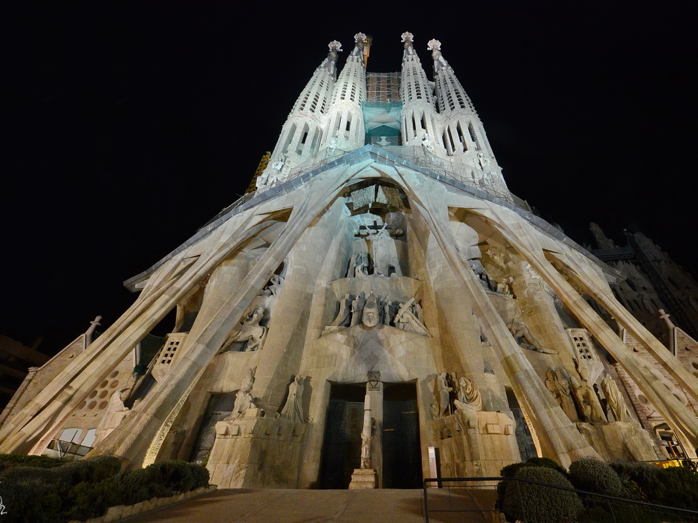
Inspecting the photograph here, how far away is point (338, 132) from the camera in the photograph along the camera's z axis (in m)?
28.7

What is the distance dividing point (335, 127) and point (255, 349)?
72.6ft

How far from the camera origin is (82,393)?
986 cm

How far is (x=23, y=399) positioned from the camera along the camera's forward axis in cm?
1484

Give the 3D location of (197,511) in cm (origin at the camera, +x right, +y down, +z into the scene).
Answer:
(-234, 387, 520)

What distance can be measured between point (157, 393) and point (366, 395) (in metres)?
6.60

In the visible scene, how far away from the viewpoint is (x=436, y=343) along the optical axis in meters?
14.4

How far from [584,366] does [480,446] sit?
6457mm

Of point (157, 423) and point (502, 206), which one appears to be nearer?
point (157, 423)

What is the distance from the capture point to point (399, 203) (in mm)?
21658

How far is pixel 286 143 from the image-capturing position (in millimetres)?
27785

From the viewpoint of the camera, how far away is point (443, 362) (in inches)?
541

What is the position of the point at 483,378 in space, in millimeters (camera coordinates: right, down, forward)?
(5095, 4409, 12191)

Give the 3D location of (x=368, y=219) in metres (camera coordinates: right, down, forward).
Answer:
(1.39, -2.89, 22.61)

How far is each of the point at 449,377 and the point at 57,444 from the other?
50.3 feet

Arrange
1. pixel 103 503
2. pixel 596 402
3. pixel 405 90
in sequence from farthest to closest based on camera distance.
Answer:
pixel 405 90, pixel 596 402, pixel 103 503

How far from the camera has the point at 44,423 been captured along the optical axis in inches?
356

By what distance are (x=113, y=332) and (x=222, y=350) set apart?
4.25m

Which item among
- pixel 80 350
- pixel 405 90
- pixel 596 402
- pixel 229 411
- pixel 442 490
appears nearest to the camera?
pixel 442 490

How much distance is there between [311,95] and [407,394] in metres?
29.1

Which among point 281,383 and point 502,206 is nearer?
point 281,383

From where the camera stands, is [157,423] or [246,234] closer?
[157,423]

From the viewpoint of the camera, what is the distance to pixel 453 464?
10.6 m
